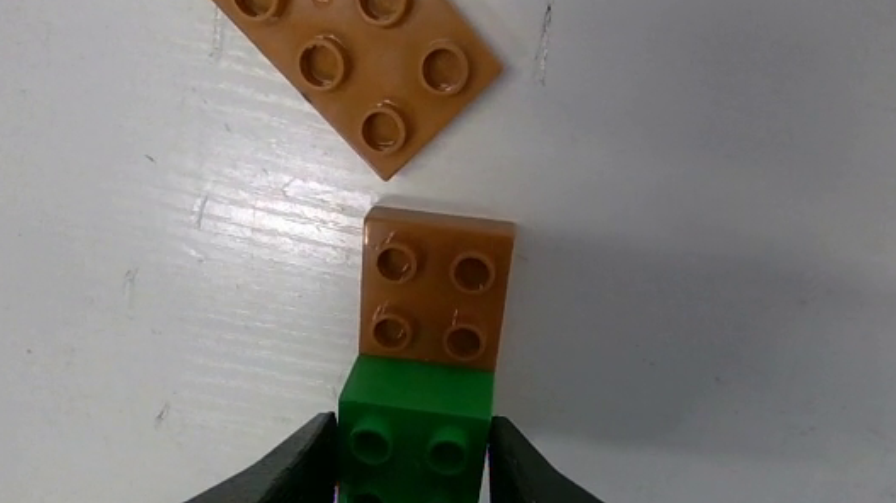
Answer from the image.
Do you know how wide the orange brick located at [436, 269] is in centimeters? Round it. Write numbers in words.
Three centimetres
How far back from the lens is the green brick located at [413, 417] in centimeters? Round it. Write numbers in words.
Thirteen centimetres
